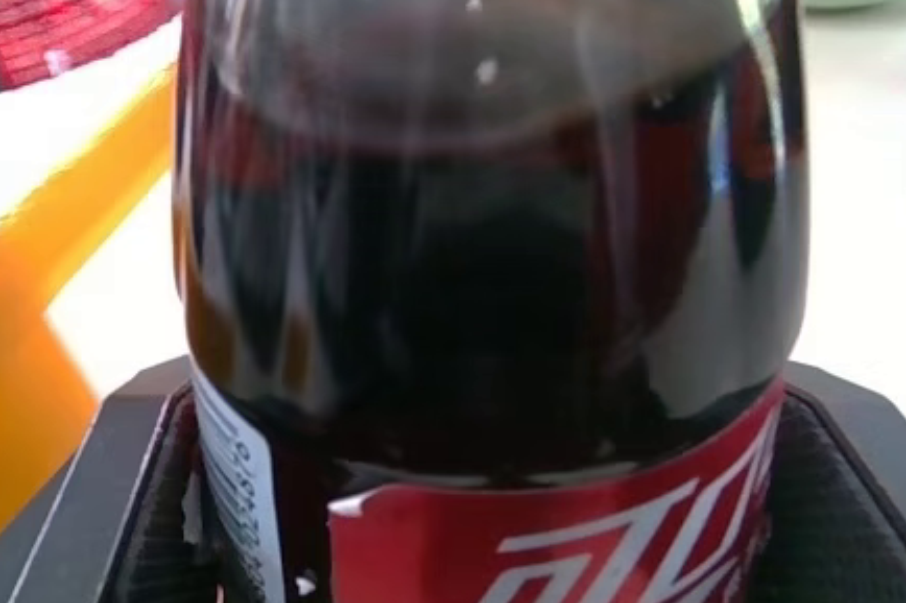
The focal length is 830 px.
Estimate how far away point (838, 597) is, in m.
0.065
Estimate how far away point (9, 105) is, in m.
0.131
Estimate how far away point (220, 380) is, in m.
0.061
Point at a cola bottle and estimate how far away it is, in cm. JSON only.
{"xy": [447, 516], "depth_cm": 5.5}
